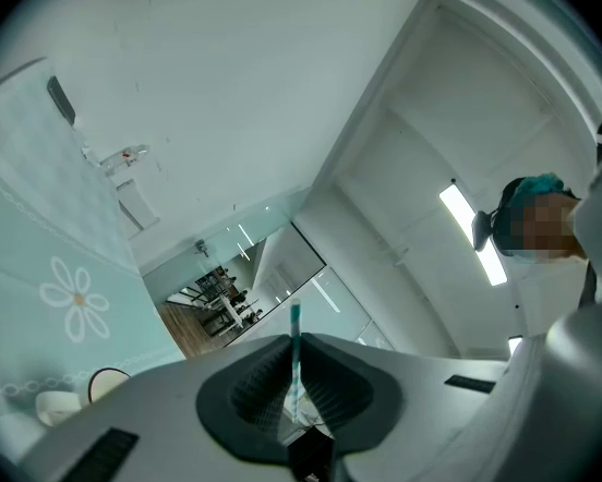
Question: Give the depth of the surface at (x=336, y=309) relative to the camera.
Answer: about 7 feet

Question: For this image, is the surface at (x=435, y=252) less than 10 feet away from the camera? Return a boolean.
Answer: true

Question: So which is further, the surface at (x=306, y=318) or the surface at (x=312, y=143)?
Answer: the surface at (x=306, y=318)

